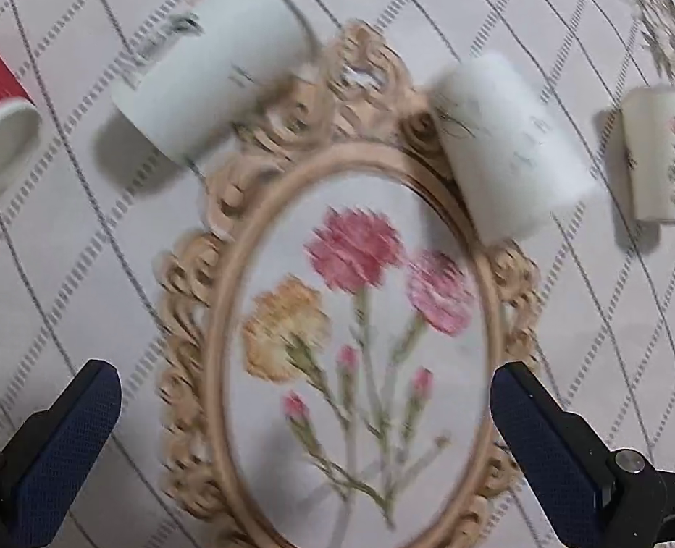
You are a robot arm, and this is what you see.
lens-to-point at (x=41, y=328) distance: 20.7 centimetres.
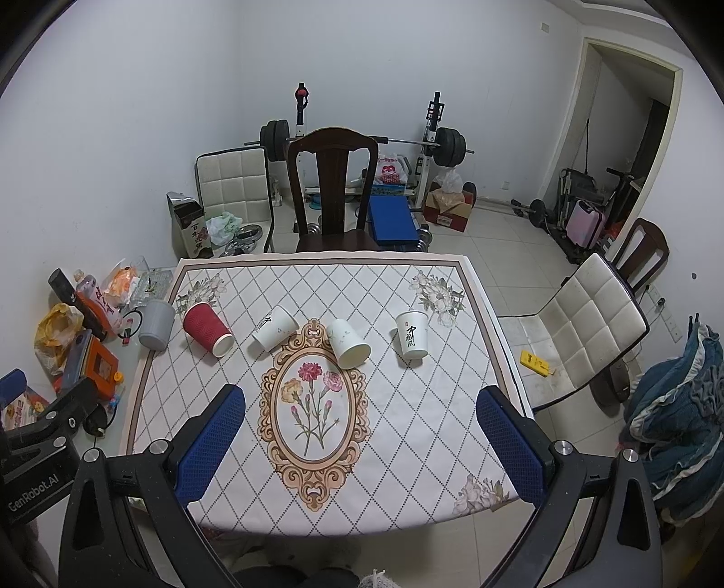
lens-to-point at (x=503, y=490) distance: 41.7 centimetres.
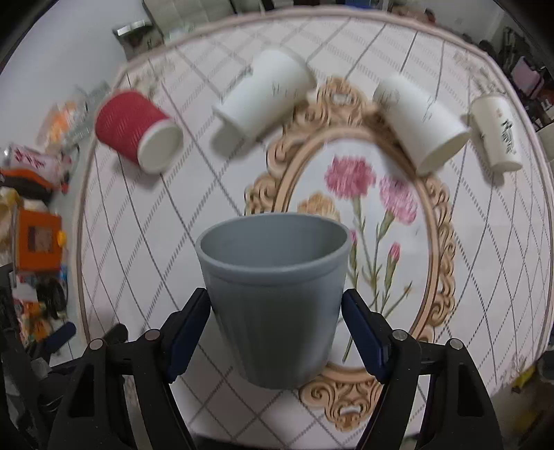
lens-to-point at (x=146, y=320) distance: 21.5 centimetres.
